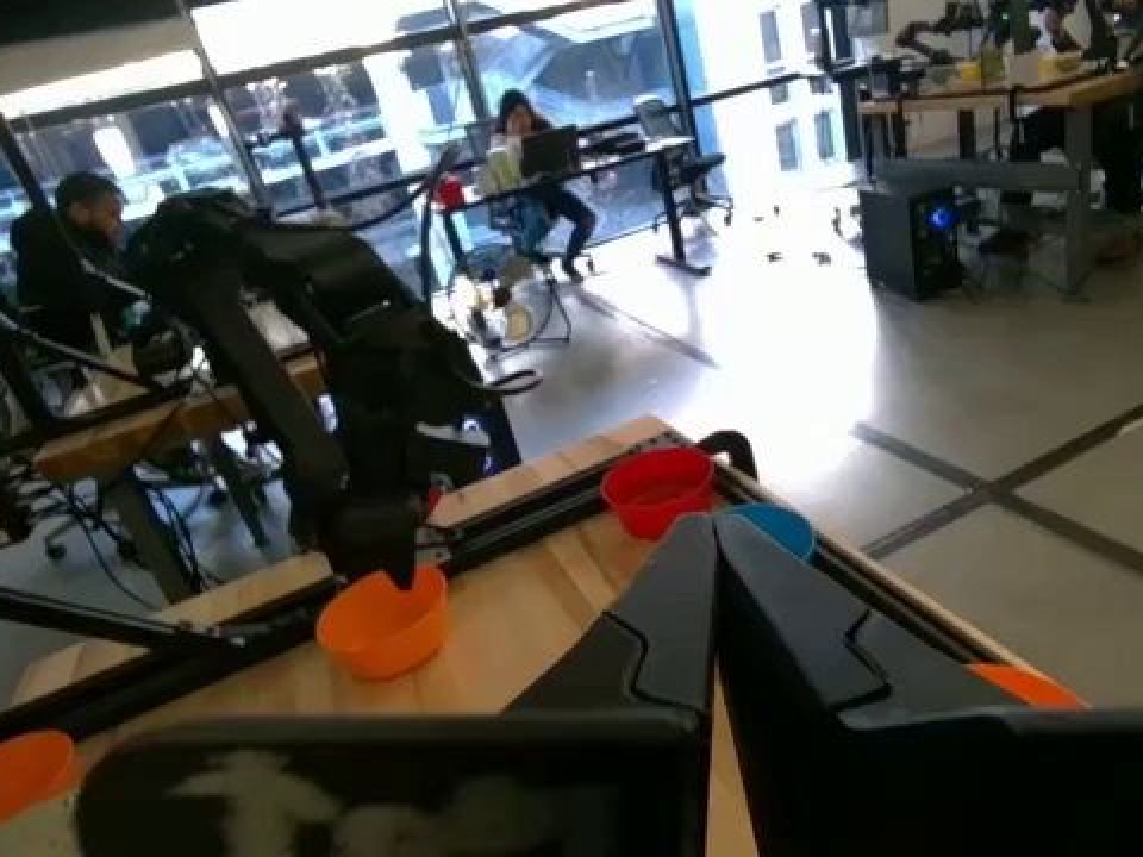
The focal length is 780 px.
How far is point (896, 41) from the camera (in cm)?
397.8
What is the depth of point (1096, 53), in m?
3.24
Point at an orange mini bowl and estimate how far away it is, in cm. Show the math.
Location: (379, 634)
Edges: (316, 632), (447, 618)
Size in pixels = sqrt((447 - 316)^2 + (632 - 618)^2) = 132 px
Physical size: about 11.6 cm
Depth = focal length * physical size / size in pixels = 780 * 11.6 / 132 = 68.5 cm
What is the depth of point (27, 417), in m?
1.64
